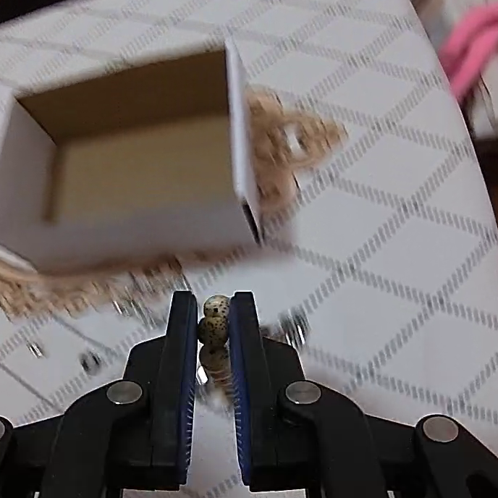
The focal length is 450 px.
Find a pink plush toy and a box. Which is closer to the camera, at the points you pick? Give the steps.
Pink plush toy: at (494, 24), depth ≈ 60.5 cm
Box: at (132, 164), depth ≈ 34.5 cm
Comparison: 34.5 < 60.5
Closer: box
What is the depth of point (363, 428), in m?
0.065
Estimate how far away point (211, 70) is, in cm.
31.1
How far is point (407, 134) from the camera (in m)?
0.305
